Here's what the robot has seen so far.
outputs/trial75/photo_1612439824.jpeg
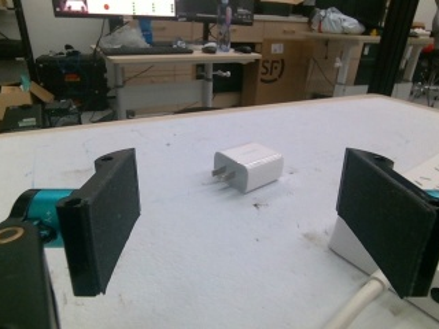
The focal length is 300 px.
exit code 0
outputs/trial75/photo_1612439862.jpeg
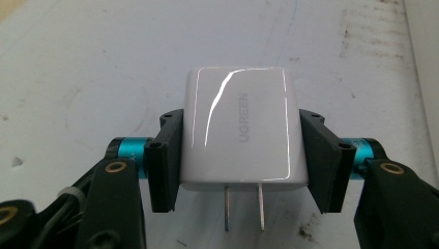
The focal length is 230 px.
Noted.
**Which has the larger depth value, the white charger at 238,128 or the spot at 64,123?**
spot at 64,123

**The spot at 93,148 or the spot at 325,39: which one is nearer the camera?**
spot at 93,148

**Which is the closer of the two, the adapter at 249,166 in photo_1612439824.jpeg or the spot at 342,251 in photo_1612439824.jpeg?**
spot at 342,251 in photo_1612439824.jpeg

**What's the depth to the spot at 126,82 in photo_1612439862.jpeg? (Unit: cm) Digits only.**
14.6

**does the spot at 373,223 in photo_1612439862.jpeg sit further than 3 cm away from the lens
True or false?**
true

